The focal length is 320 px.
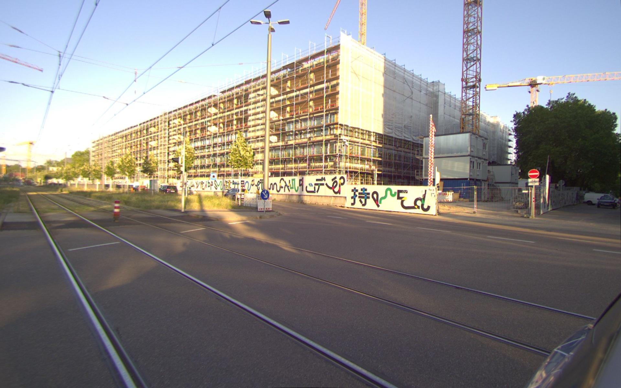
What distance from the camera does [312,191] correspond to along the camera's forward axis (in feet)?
112

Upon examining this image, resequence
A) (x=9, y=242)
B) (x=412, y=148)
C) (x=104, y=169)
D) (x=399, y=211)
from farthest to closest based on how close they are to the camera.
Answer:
1. (x=412, y=148)
2. (x=104, y=169)
3. (x=399, y=211)
4. (x=9, y=242)

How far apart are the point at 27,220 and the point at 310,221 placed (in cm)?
1141

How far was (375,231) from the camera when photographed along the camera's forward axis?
11.9 meters

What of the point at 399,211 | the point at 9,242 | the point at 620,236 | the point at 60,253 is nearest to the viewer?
the point at 60,253

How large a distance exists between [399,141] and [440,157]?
14.7 meters

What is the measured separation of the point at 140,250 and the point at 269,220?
7.22 metres

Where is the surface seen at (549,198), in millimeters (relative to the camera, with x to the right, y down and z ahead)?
(19546, 656, 25865)

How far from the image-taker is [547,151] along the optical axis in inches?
2609

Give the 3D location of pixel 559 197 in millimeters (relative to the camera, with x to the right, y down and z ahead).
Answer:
(27497, 749, 34845)

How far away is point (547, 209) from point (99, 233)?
29.1m

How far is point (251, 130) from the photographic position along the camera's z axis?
59866 millimetres

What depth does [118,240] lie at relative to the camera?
842 cm

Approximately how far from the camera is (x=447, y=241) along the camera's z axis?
9880 millimetres

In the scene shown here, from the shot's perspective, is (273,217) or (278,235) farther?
(273,217)

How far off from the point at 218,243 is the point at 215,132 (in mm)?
62516

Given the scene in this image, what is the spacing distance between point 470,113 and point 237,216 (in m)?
48.6

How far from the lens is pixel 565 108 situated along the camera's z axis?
66600 mm

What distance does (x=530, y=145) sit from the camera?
72203mm

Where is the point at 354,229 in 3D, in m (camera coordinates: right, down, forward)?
(1.81, 1.42, 12.07)

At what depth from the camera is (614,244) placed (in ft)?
34.2

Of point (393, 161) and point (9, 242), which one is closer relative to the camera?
point (9, 242)
